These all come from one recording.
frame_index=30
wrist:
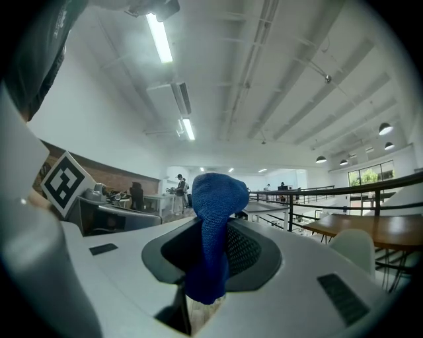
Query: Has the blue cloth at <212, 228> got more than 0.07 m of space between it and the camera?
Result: yes
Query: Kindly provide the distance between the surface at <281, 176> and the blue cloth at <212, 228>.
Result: 5.72 m
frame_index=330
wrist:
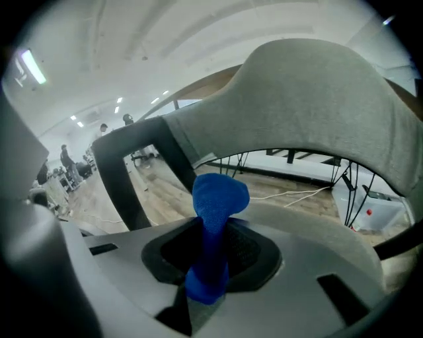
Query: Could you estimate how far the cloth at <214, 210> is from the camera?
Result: 0.09 m
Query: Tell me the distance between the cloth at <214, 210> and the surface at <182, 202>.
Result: 0.80 m
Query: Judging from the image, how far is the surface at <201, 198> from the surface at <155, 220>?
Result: 0.83 m
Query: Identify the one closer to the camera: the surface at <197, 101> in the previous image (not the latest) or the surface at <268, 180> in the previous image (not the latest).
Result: the surface at <197, 101> in the previous image (not the latest)
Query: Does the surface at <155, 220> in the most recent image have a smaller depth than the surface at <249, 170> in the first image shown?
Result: yes
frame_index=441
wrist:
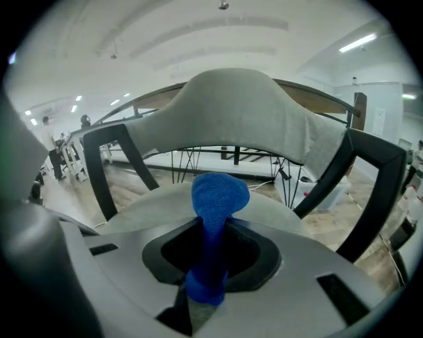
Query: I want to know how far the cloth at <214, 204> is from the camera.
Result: 0.10 m
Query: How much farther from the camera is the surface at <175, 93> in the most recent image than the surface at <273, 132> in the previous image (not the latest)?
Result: 0.14 m
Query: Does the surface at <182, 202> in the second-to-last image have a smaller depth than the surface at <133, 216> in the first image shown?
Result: no
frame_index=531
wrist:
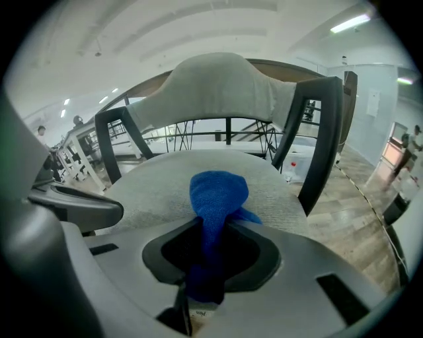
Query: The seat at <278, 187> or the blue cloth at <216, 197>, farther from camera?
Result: the seat
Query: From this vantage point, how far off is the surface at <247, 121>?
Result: 2.28 m
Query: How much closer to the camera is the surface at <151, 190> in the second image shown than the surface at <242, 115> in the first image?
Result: 2.01 m
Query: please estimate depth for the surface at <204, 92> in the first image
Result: 2.21 m
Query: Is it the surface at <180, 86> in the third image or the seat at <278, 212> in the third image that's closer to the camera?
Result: the seat at <278, 212> in the third image
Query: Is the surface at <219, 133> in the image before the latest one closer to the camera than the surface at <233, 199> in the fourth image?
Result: no
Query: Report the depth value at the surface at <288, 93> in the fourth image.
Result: 0.15 m
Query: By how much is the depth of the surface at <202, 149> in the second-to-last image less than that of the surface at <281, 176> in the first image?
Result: 3.42 m
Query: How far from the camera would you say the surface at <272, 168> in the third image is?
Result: 1.00 m
